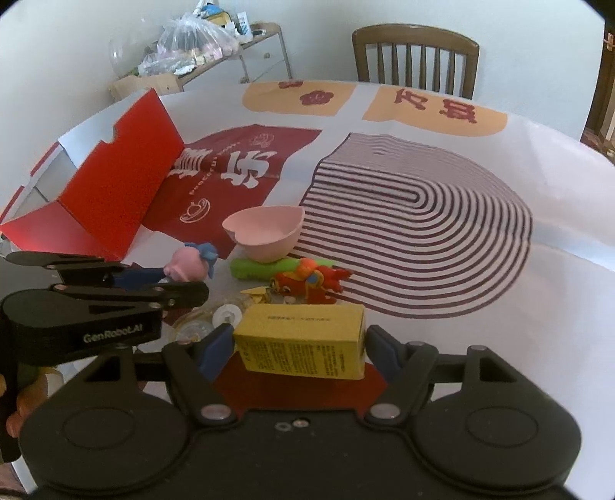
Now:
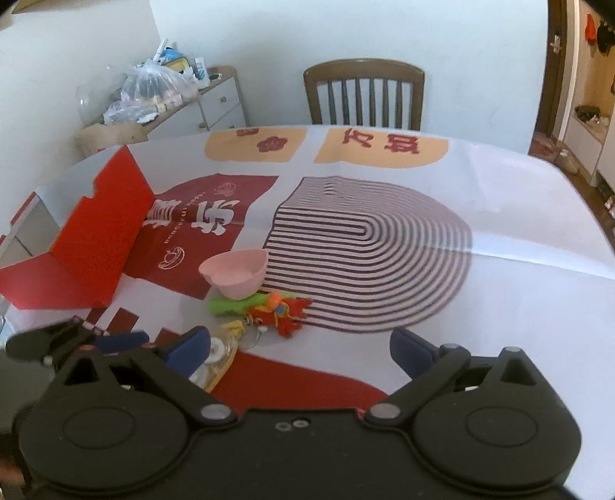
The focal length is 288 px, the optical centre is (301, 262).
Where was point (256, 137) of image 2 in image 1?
[300, 90]
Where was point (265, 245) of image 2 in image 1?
[302, 202]
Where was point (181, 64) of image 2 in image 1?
[222, 18]
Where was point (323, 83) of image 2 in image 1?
[372, 45]
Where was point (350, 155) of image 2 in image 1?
[403, 115]
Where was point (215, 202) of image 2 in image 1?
[250, 152]
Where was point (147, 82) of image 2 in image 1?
[185, 35]
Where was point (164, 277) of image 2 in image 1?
[185, 231]
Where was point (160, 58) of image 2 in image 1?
[200, 12]
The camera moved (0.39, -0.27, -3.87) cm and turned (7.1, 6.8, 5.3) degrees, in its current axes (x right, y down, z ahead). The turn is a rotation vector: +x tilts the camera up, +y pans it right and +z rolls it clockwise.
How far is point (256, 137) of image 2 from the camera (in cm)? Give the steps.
Same point in image 1: (300, 90)
Lens distortion: too large to triangulate
Depth ≈ 49.2 cm
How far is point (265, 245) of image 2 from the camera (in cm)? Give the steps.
Same point in image 1: (302, 202)
Lens distortion: small
Without the rotation = (302, 202) rotated by (-7.1, -6.8, -5.3) degrees = (264, 240)
Disparity in y = 240 − 245 = -5 px, too small to triangulate
Depth ≈ 30.5 cm
